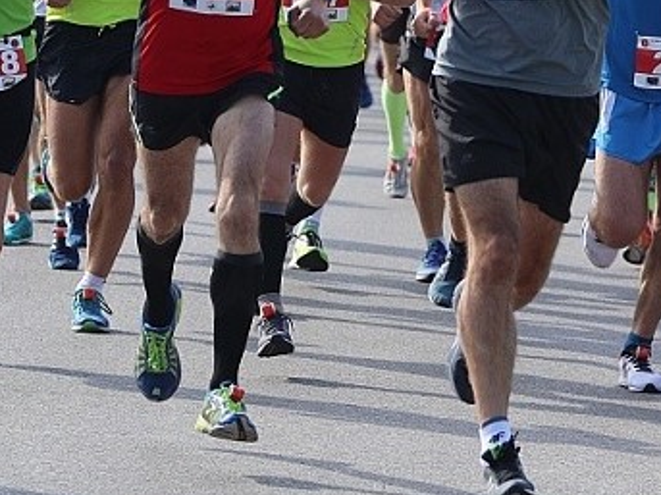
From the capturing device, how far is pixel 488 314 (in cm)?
743

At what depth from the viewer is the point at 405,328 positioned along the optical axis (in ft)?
35.7

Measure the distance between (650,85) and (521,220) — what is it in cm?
182

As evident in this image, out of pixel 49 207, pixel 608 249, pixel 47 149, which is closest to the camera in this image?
pixel 608 249

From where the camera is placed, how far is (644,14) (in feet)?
31.2

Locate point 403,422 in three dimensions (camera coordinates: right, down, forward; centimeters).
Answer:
(23, 56, 879)

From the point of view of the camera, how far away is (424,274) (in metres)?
12.1

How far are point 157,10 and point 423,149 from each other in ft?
11.5

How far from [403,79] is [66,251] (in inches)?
79.0

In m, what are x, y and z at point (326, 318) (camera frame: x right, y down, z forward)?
(-0.02, 0.28, 11.08)

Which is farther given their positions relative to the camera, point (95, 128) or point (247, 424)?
point (95, 128)

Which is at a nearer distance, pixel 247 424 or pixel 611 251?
pixel 247 424

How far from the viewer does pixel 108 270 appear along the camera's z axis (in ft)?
33.6

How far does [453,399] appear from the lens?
9.29 m

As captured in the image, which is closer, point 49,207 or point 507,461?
point 507,461

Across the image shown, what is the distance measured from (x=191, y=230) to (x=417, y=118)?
225cm

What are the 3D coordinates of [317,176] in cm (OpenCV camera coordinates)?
(-5, -28, 1106)

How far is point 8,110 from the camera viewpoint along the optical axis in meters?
9.63

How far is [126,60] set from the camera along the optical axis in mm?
10606

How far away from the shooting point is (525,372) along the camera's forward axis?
9.94m

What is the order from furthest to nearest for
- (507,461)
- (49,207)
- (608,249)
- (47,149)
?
(49,207) → (47,149) → (608,249) → (507,461)

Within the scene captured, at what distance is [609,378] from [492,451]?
2.70 metres

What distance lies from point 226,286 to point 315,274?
4.14 meters
